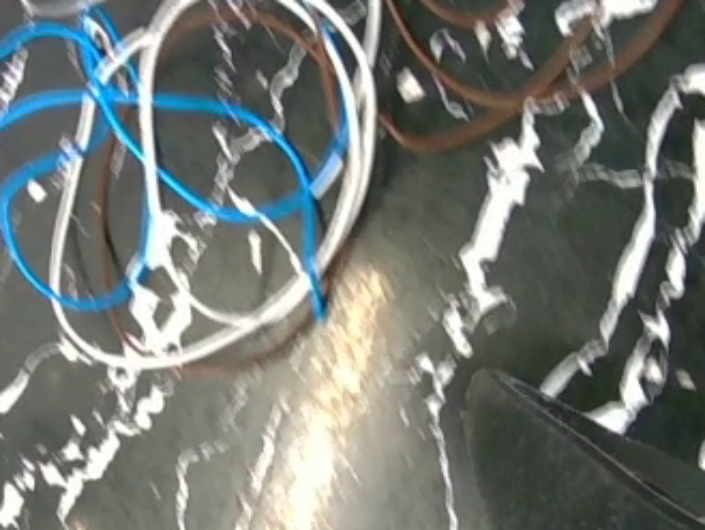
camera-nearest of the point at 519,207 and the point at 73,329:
the point at 519,207
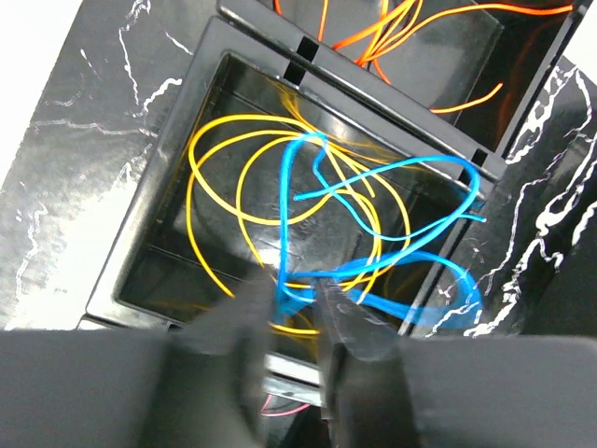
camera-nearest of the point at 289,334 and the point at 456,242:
the point at 289,334
